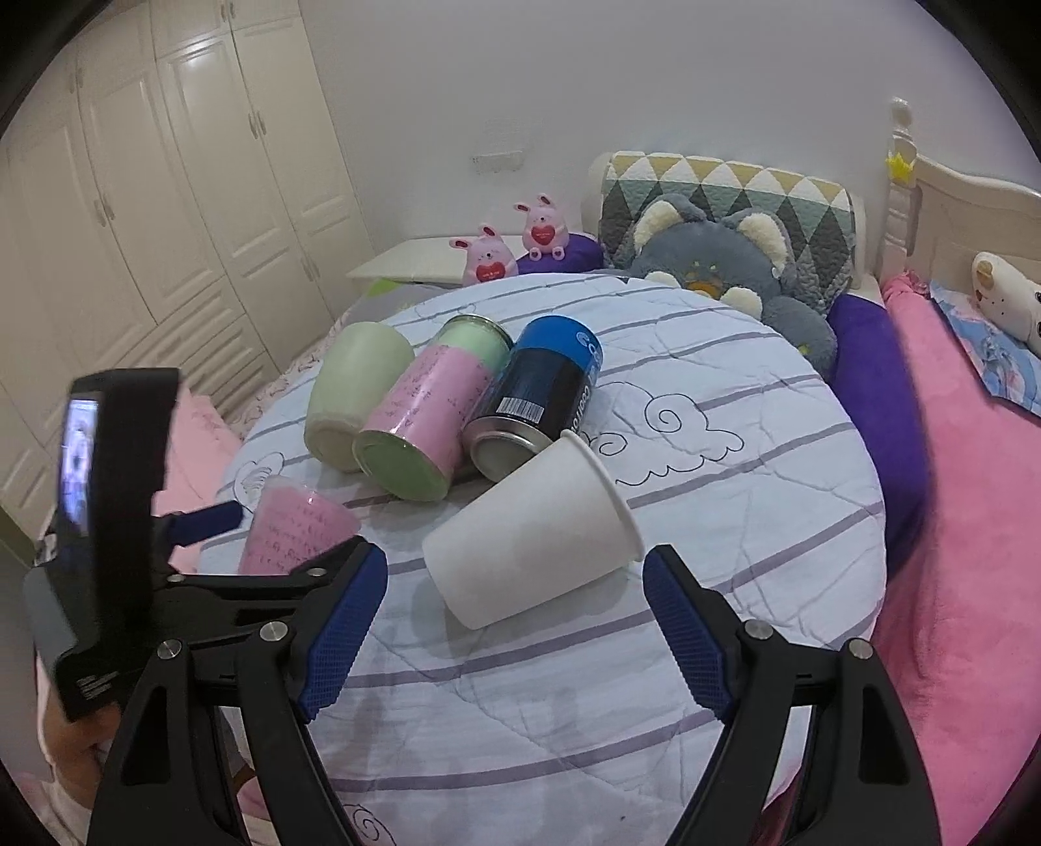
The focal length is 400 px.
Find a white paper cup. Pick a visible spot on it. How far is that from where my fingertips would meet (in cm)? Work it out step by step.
Where the fingertips would meet: pixel (517, 556), depth ≈ 12.9 cm
White paper cup: pixel (554, 527), depth ≈ 16.0 cm
Forward = object depth − fingertip depth = 16.0 − 12.9 = 3.1 cm
Right of the fingertips ≈ 1.5 cm
Down from the fingertips ≈ -0.4 cm
Distance = √(forward² + right² + down²) = √(3.1² + 1.5² + (-0.4)²) = 3.5 cm
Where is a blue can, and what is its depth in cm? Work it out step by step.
Pixel: (547, 380)
Opposite edges: (498, 378), (578, 427)
Apparent span = √((578 − 498)² + (427 − 378)²) = 94 px
Physical span ≈ 5.5 cm
Depth = focal length × physical span / apparent span = 400 × 5.5 / 94 = 23.4 cm
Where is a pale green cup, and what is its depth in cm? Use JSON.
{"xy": [366, 359], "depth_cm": 28.3}
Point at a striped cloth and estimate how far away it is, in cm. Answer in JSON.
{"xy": [554, 723], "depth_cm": 14.6}
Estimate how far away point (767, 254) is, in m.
0.646
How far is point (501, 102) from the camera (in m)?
0.973
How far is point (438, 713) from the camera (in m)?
0.158
